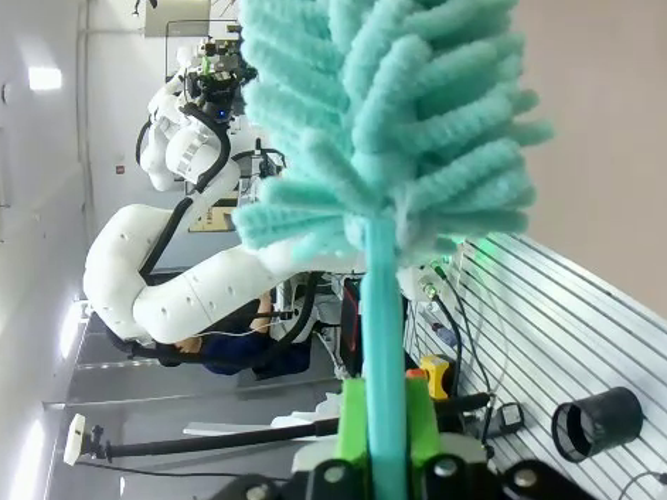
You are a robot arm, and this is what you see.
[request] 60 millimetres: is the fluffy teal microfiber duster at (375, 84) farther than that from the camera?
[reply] Yes
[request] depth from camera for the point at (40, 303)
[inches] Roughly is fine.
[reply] 138 inches
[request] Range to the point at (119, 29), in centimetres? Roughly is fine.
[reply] 500 centimetres
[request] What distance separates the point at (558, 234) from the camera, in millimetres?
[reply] 515 millimetres
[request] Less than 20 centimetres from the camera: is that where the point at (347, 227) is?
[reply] Yes
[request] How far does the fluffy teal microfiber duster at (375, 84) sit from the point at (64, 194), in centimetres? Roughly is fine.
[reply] 500 centimetres
